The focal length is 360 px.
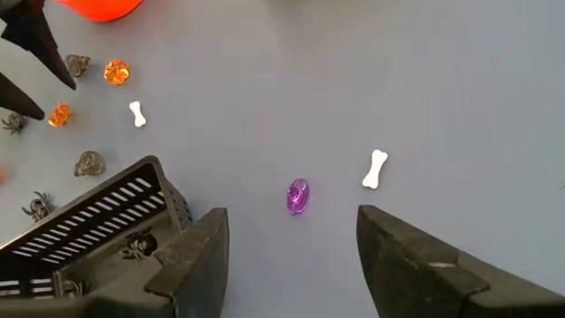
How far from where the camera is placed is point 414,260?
7.5 centimetres

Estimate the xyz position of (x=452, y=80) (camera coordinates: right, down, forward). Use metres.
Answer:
(0.111, -0.051, 0.247)

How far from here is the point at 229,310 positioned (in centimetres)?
23.5

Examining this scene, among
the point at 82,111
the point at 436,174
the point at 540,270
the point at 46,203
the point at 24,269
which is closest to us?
the point at 540,270

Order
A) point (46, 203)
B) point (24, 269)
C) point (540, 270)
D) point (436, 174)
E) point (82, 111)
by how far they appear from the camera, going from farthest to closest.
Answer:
point (82, 111), point (46, 203), point (24, 269), point (436, 174), point (540, 270)

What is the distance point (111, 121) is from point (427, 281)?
1.026 feet

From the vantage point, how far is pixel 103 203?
240 mm

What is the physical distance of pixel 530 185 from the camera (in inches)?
8.42

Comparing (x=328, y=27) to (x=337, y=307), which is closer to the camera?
(x=337, y=307)

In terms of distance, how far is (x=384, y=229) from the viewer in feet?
0.291

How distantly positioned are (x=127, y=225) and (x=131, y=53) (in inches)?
6.72

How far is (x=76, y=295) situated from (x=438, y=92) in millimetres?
301

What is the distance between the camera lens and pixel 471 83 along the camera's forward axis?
9.57 inches

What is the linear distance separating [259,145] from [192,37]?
13.0 centimetres

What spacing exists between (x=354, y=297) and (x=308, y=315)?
3.0 centimetres

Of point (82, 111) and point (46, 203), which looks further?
point (82, 111)

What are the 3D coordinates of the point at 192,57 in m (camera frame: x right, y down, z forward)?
(-0.079, -0.089, 0.316)

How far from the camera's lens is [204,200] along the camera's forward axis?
267 mm

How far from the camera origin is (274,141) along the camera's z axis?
10.55 inches

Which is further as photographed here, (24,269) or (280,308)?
(24,269)

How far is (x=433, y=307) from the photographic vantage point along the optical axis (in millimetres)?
70

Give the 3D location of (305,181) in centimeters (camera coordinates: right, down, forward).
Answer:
(1.5, 1.5, 25.0)

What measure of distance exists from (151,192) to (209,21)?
16.7cm
